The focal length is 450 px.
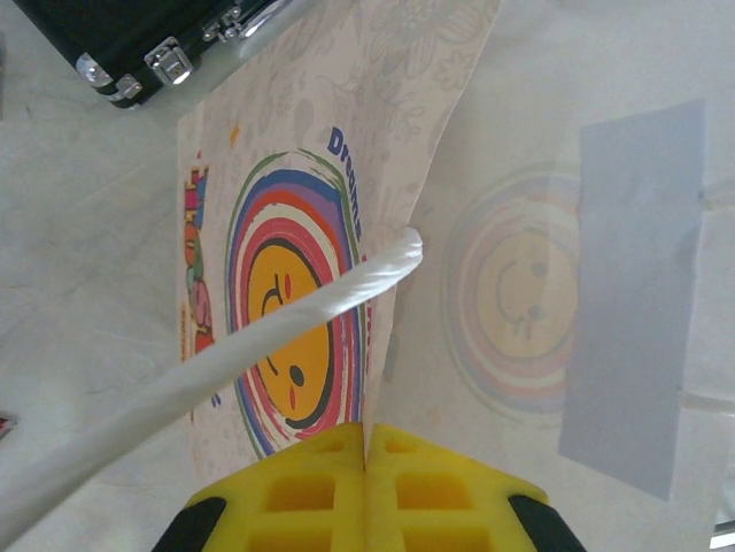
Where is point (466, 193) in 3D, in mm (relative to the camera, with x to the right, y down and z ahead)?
(49, -39, 210)

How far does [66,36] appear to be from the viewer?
0.296m

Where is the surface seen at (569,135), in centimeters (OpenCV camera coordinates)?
(9.4, -6.4, 20.2)

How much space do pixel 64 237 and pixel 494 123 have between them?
337mm

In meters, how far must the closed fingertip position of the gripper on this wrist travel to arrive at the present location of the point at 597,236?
0.159

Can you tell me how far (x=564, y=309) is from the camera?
0.667ft

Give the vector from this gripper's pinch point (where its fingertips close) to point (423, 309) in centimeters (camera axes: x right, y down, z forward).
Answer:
(3.0, -1.9, 12.8)

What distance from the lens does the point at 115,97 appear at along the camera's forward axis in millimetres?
324

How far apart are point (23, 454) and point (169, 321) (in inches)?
6.00

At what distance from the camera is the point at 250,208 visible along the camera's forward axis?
0.139 meters

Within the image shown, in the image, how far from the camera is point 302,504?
0.073 m

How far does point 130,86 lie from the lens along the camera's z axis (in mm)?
323

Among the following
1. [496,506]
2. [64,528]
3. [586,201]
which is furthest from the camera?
[64,528]

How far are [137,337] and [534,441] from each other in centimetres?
30.0

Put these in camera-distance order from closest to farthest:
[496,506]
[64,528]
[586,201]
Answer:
[496,506]
[586,201]
[64,528]

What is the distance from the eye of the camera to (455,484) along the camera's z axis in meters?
0.070

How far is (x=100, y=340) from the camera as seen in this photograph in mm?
356

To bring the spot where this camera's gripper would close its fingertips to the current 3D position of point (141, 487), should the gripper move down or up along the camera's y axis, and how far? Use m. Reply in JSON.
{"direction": "down", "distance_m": 0.130}

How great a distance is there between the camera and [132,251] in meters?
0.359

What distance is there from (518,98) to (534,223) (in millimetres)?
58

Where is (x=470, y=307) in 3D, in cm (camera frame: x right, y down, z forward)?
(5.2, 1.4, 21.3)

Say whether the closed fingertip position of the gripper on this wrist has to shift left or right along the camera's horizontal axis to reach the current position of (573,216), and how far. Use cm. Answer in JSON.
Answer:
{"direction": "right", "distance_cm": 9.5}

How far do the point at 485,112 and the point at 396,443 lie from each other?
0.172 meters

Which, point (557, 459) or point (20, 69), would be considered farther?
point (20, 69)

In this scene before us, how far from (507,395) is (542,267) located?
0.201ft

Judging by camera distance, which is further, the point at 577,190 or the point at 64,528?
the point at 64,528

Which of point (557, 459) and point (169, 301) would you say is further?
point (169, 301)
